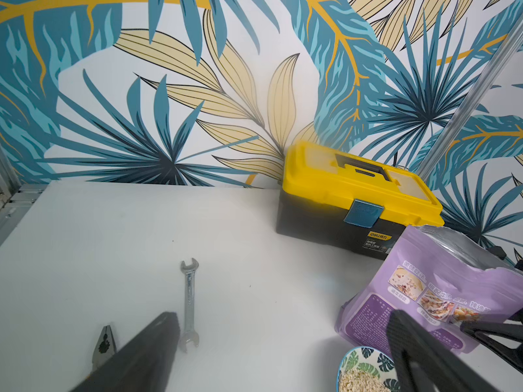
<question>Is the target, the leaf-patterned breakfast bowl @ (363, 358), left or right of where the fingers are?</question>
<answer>Hmm, right.</answer>
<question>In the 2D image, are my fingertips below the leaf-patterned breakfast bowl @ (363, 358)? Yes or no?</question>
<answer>No.</answer>
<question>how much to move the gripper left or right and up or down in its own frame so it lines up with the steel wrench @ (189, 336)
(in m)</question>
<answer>The gripper should go 0.137 m left and 0.236 m down.</answer>
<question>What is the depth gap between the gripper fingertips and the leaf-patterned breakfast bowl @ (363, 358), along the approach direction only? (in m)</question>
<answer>0.128 m more.</answer>
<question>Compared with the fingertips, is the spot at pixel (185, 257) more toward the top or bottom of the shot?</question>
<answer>The spot at pixel (185, 257) is nearer the top of the shot than the fingertips.</answer>
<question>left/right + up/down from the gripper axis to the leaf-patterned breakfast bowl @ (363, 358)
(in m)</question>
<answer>You'd move 0.124 m right and 0.267 m down.</answer>
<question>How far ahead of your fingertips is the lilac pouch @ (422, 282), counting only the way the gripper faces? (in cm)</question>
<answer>15.2 cm or so.</answer>
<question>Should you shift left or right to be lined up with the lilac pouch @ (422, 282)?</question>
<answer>Confirmed: right.</answer>
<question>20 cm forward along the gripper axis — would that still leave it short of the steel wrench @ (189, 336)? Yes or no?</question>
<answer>No</answer>
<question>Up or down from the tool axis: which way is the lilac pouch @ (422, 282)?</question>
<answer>In the end effector's frame, pointing straight at the lilac pouch @ (422, 282) requires the gripper to move down.</answer>
